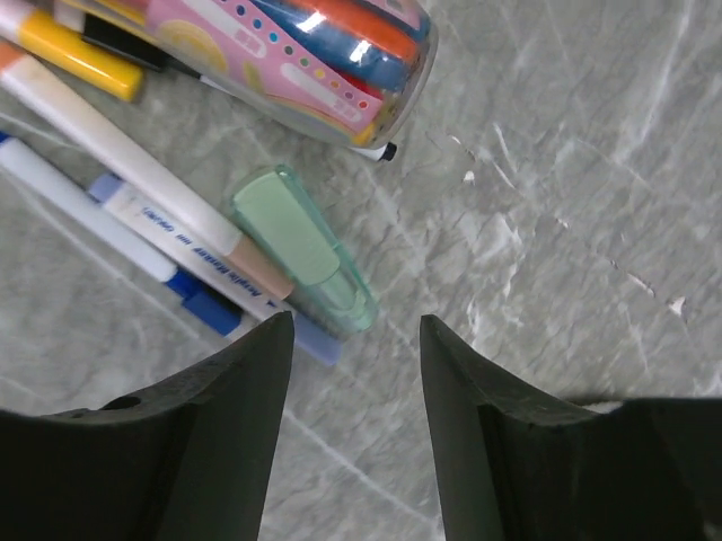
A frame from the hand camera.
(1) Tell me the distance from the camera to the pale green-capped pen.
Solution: 6.7 inches
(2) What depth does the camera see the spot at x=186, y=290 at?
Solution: 7.0 inches
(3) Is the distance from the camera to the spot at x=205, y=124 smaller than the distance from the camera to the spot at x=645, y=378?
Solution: yes
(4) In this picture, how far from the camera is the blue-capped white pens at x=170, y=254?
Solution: 6.6 inches
